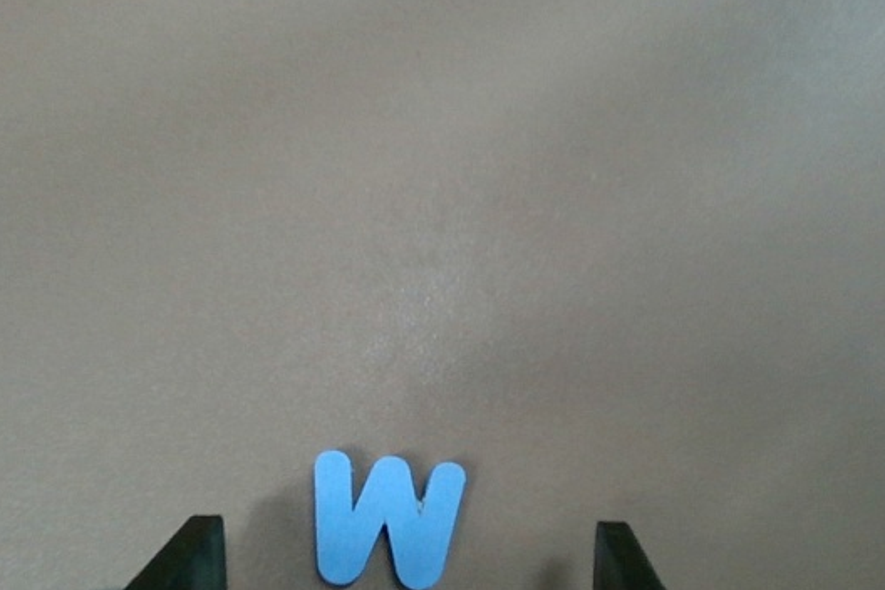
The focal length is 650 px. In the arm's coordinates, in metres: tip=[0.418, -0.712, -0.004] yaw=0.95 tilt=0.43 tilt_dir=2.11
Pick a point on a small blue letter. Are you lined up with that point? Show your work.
Small blue letter: at (388, 518)
Spot straight below the gripper: (410, 554)
Offset right in the image: about -0.006 m
Offset up in the image: about 0.009 m
Image right, in the arm's axes = (cos(yaw), sin(yaw)) = (cos(0.95), sin(0.95)) = (0.582, 0.813)
Image up, in the arm's axes = (-sin(yaw), cos(yaw)) = (-0.813, 0.582)
Move = offset right * image right + offset up * image up = -0.006 * (0.582, 0.813) + 0.009 * (-0.813, 0.582) = (-0.011, 0.000) m
Target = tip + move = (0.418, -0.712) + (-0.011, 0.000) = (0.407, -0.712) m
Distance to move = sqrt((-0.011)^2 + 0.000^2) = 0.011 m
Lined up (within 0.02 m)? 0.011 < 0.02, so yes
